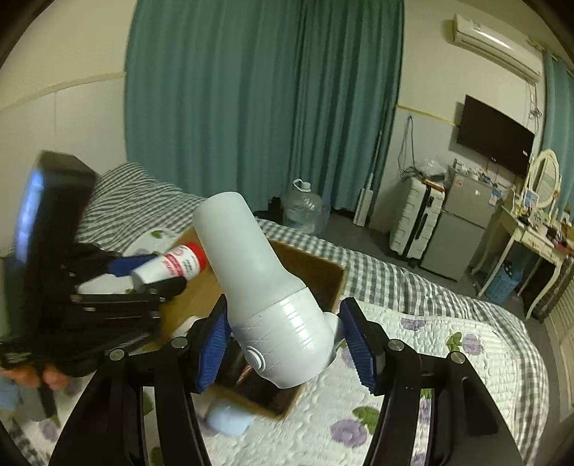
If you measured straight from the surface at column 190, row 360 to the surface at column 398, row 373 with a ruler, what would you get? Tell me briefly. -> About 0.07 metres.
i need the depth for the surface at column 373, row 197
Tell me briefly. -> The surface at column 373, row 197 sits about 1.96 metres away.
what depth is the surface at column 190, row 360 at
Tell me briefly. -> Estimated at 0.07 metres.
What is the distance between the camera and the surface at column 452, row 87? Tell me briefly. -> Estimated at 1.16 metres.
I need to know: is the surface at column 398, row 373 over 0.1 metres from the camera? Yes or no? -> no
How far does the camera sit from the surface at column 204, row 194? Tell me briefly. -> The surface at column 204, row 194 sits about 1.41 metres away.
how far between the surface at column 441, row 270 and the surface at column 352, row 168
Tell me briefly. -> Approximately 1.20 metres.
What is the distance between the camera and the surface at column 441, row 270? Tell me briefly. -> It's about 1.45 metres away.
